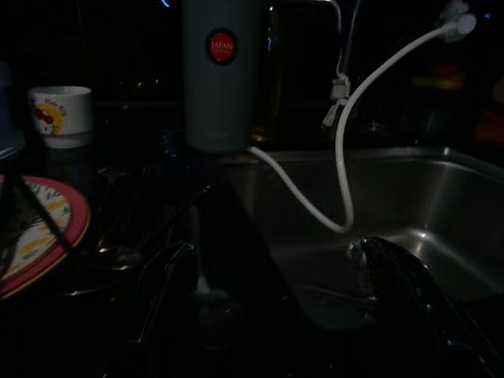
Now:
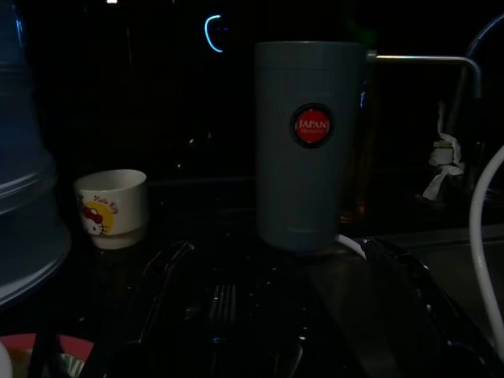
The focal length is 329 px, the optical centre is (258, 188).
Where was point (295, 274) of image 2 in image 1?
[210, 164]
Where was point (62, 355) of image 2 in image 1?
[27, 183]
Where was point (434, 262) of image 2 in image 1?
[327, 171]
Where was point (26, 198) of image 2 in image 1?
out of view
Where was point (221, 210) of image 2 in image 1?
[158, 130]
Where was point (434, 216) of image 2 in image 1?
[332, 139]
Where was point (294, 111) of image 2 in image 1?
[207, 33]
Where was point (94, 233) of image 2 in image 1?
[46, 133]
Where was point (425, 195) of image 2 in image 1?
[324, 122]
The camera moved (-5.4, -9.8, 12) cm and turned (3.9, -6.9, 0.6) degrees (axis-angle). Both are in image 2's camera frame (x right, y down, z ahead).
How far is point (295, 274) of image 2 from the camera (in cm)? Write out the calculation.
Same point in image 1: (210, 164)
Lens distortion: small
Without the rotation = (210, 164) rotated by (-3.9, 6.9, -0.6) degrees = (250, 187)
Shift in y = 187 - 274 = -87 px
Pixels from centre = 187 - 188 = -1 px
Depth = (focal length * move down - pixels from centre * move ahead) / shift = (329 * (-9.8) - (-1) * 12) / (-87) = (-3224.2 - (-12)) / (-87) = -3212.2 / (-87) = 36.9 cm
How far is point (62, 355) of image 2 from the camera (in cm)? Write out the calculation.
Same point in image 1: (27, 183)
Lens distortion: small
Without the rotation = (27, 183) rotated by (-3.9, 6.9, -0.6) degrees = (82, 207)
Shift in y = 207 - 355 = -148 px
Pixels from centre = 207 - 188 = 19 px
Depth = (focal length * move down - pixels from centre * move ahead) / shift = (329 * (-9.8) - 19 * 12) / (-148) = (-3224.2 - 228) / (-148) = -3452.2 / (-148) = 23.3 cm
